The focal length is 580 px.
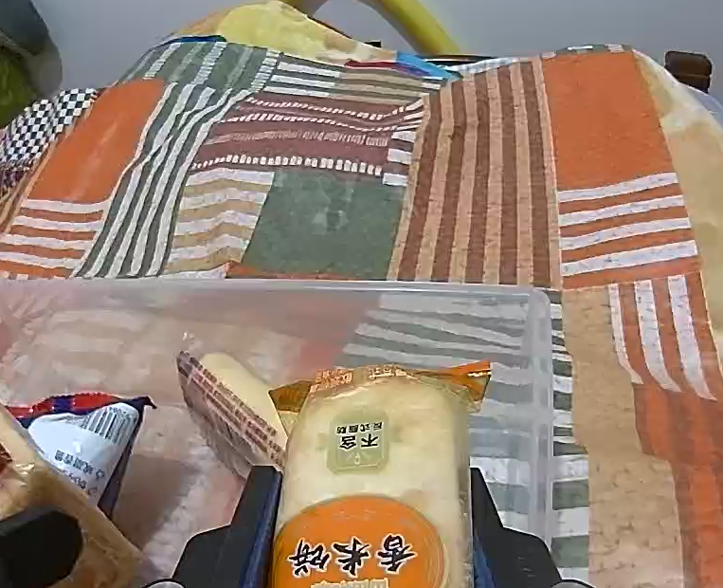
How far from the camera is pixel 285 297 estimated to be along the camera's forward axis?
369 mm

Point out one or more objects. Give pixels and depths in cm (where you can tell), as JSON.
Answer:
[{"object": "clear bin", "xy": [529, 305]}, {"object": "orange-labelled cake", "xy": [368, 552], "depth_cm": 8.9}]

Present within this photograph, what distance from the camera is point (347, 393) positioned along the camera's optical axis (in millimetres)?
124

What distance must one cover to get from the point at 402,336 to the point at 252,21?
0.56 m

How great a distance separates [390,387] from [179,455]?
160mm

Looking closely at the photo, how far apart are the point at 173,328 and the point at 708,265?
345 millimetres

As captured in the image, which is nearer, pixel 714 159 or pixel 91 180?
pixel 714 159

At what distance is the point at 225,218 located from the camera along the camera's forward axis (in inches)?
18.16

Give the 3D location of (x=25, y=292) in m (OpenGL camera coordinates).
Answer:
(-0.315, 0.007, -0.486)

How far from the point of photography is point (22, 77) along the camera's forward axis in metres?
1.49

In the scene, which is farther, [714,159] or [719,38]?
[719,38]

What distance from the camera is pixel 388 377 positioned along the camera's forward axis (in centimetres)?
12.4

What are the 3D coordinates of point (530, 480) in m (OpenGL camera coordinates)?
(0.064, -0.070, -0.209)

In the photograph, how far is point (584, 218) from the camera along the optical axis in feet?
1.38

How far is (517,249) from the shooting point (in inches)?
16.46

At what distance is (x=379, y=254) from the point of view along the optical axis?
438mm

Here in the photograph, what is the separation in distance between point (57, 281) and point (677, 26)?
1448 mm

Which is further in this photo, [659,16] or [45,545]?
[659,16]
